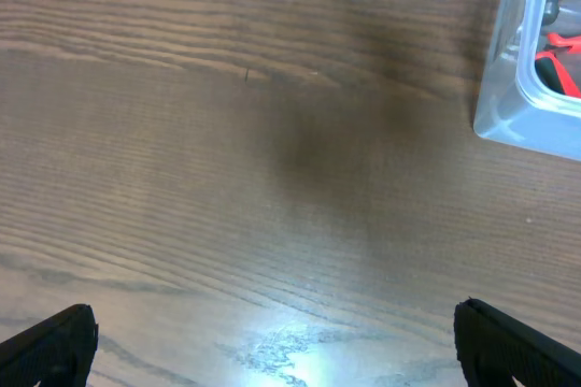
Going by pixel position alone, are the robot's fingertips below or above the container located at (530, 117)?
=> Below.
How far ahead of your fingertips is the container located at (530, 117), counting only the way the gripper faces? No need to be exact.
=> About 11 cm.
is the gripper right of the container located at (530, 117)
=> No
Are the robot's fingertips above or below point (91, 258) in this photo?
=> Below.
